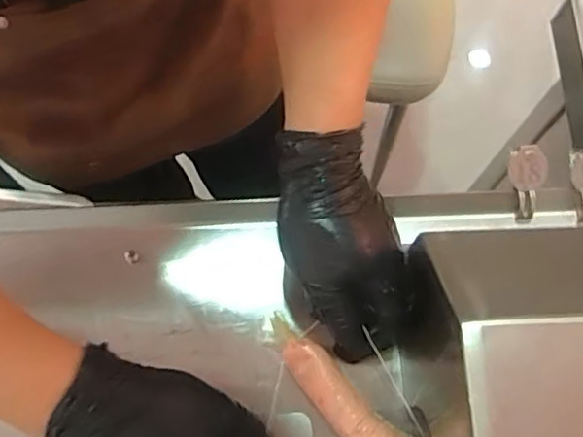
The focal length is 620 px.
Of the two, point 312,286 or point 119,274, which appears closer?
point 312,286

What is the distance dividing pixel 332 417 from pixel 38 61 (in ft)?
1.09

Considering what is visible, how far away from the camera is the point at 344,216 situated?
0.36m

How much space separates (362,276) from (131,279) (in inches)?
6.88

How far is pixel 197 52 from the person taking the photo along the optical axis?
0.58m

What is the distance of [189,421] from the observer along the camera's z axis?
12.80 inches

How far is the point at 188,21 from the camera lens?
537 mm

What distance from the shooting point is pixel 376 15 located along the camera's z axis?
34.9cm

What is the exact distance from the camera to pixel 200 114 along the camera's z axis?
643mm

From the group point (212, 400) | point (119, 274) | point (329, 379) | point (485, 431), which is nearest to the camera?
point (485, 431)

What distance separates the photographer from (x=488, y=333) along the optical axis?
0.28 meters

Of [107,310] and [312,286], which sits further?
[107,310]

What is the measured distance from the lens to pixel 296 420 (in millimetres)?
410

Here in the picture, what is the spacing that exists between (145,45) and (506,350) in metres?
0.39

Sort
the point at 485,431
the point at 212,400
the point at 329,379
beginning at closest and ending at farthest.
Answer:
1. the point at 485,431
2. the point at 212,400
3. the point at 329,379

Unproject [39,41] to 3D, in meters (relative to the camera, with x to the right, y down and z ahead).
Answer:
(-0.178, -0.125, 0.442)

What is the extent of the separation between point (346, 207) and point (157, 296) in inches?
6.23

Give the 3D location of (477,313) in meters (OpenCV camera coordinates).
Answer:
(0.086, 0.044, 0.286)

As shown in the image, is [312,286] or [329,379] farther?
[329,379]

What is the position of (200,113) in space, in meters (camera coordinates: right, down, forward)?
(-0.094, -0.108, 0.642)

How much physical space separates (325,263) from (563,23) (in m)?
0.36

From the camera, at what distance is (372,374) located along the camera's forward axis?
1.370 feet
